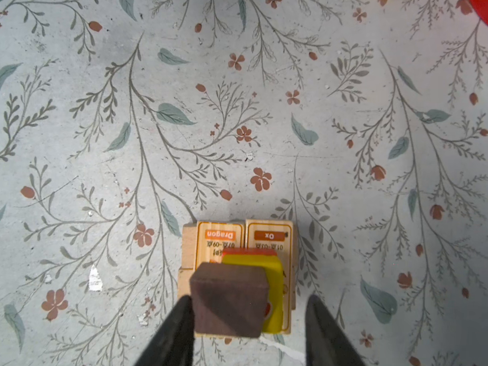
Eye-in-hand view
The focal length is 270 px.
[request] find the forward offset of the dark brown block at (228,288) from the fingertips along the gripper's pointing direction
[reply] 1.0 cm
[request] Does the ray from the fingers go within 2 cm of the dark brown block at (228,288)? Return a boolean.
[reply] True
